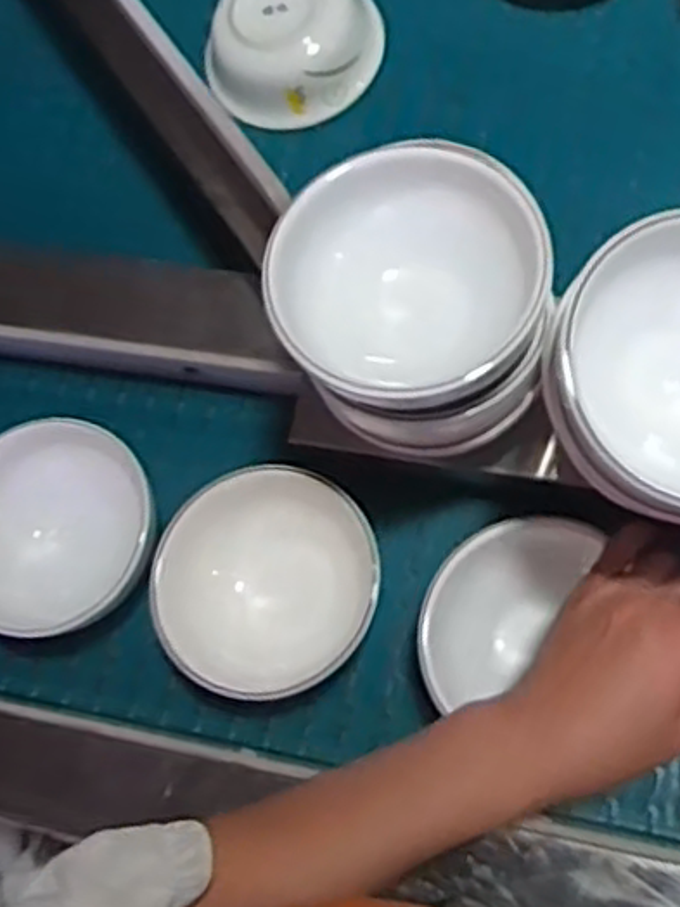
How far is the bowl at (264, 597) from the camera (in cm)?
53.9
